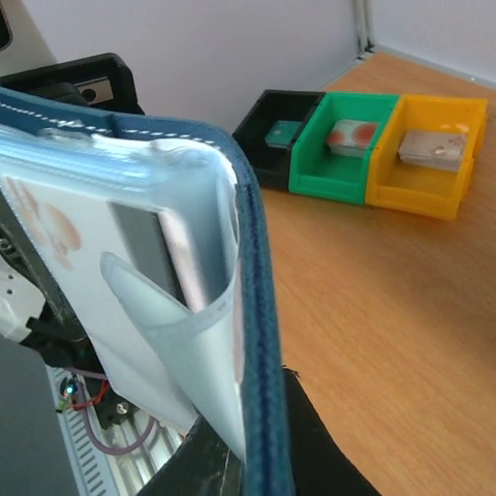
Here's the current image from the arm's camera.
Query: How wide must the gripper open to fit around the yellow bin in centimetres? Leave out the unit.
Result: 12.3
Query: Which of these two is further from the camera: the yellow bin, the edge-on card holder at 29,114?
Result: yellow bin
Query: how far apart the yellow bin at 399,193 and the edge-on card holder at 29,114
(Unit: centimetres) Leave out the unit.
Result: 51.8
